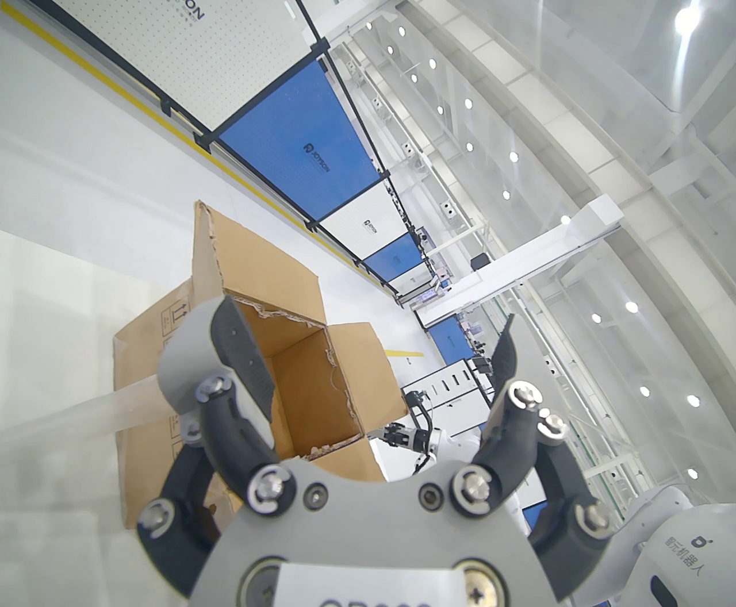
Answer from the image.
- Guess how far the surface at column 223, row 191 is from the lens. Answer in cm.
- 195.1 centimeters
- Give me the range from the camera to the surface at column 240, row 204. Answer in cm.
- 207.5 centimeters
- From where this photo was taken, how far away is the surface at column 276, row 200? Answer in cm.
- 270.0 centimeters
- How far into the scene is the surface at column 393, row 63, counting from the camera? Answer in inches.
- 284.3 inches
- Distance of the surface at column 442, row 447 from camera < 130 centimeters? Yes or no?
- Yes
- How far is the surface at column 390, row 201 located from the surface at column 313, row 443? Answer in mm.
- 3269 millimeters
